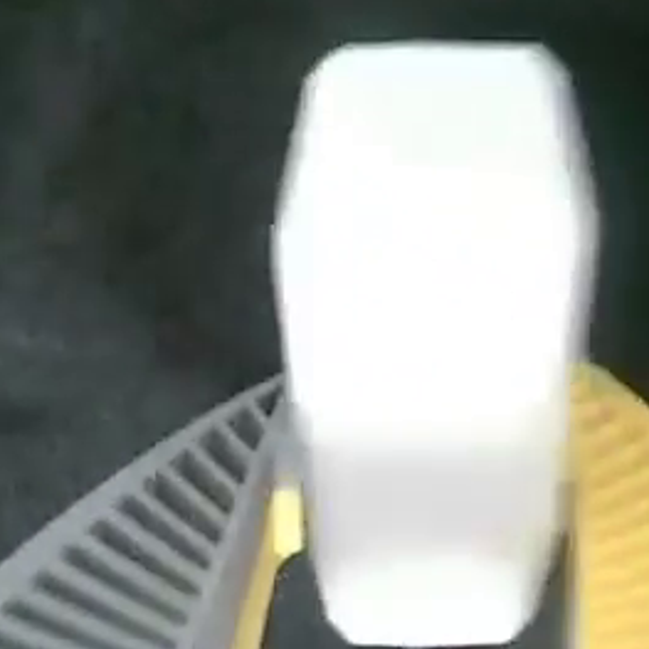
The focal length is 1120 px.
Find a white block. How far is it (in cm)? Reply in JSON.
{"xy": [433, 243], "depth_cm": 8.9}
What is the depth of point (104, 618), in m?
0.088
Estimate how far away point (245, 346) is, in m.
0.117
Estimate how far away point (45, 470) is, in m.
0.124
